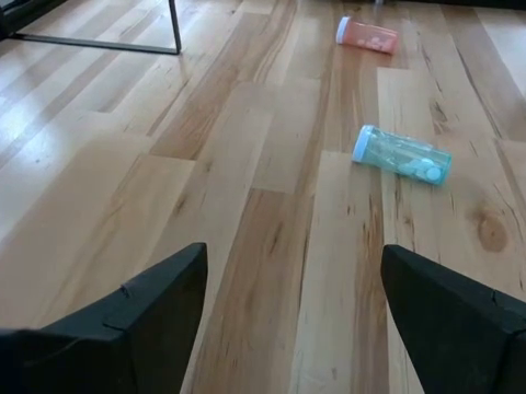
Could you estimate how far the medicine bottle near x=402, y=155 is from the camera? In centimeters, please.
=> I'd estimate 24.0 centimeters.
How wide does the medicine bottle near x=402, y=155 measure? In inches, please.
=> 1.0 inches
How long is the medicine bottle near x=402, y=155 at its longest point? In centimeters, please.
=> Best guess, 6.3 centimeters.
